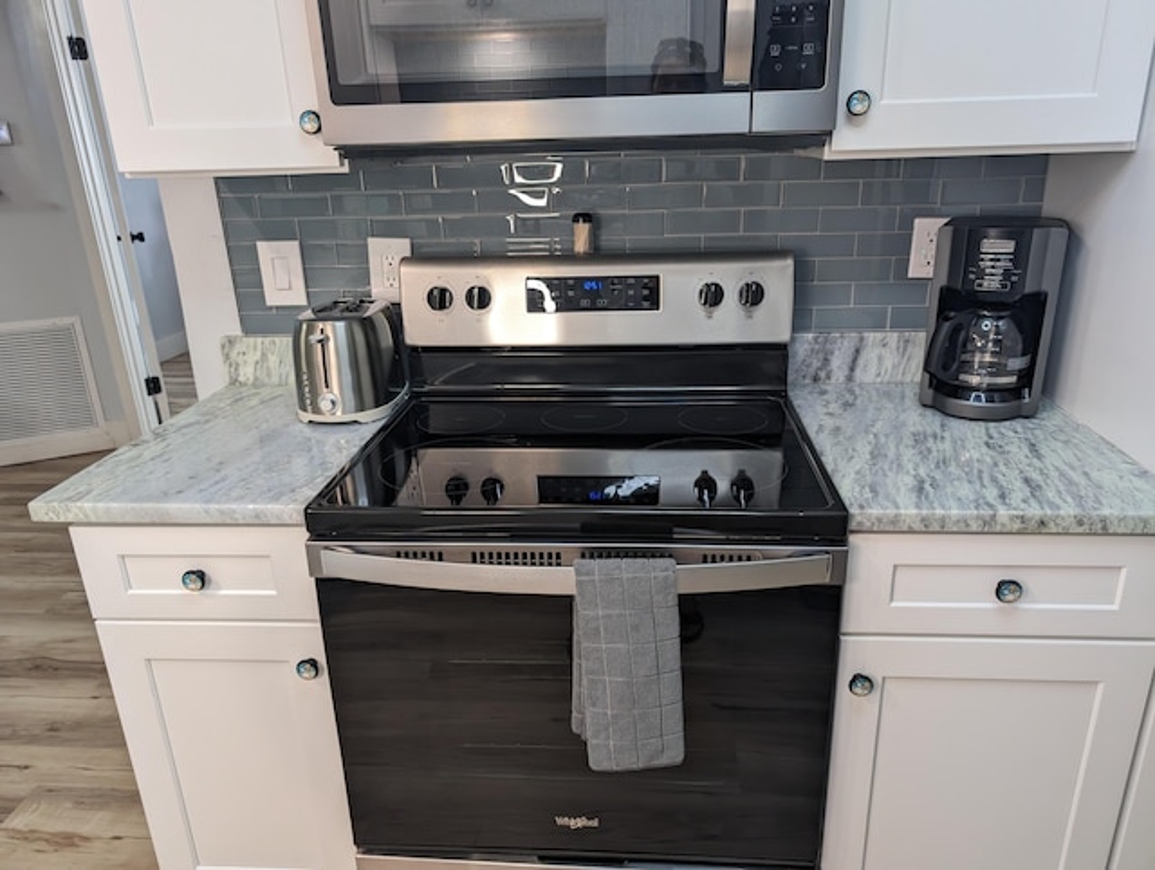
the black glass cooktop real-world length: 0.75 m.
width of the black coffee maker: 0.19 m.
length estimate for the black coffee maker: 0.32 m.
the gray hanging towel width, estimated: 0.15 m.
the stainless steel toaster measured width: 0.17 m.
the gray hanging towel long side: 0.29 m.
